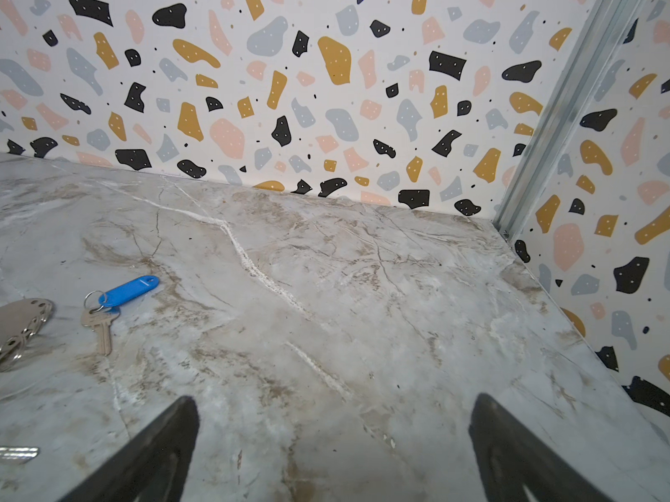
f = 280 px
[INFO] side offset the blue tag: left: 18.9 centimeters
[INFO] the blue tag distance from viewpoint: 24.8 centimeters
